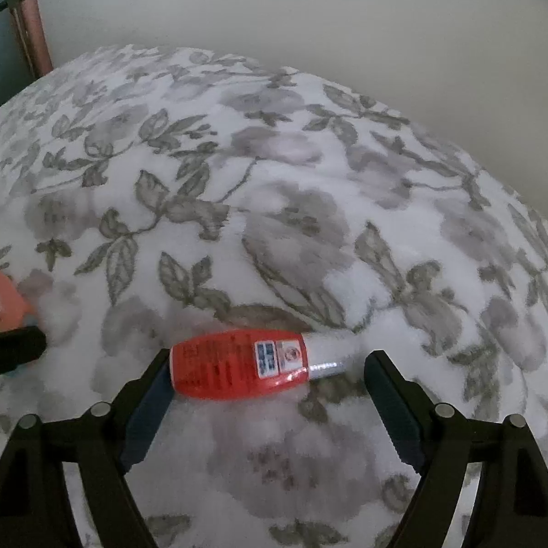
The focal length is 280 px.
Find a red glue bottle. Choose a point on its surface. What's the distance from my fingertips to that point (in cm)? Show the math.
Where the fingertips would meet: pixel (272, 353), depth: about 12.9 cm
Red glue bottle: pixel (240, 363), depth: about 9.9 cm
Ahead = object depth - fingertip depth = 9.9 - 12.9 = -3.0 cm
Right of the fingertips: about -1.2 cm
Down from the fingertips: about -0.4 cm
Straight-line distance = sqrt(ahead^2 + right^2 + down^2) = sqrt((-3.0)^2 + (-1.2)^2 + (-0.4)^2) = 3.3 cm
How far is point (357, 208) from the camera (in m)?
0.158
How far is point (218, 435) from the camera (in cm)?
10.2
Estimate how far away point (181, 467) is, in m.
0.095
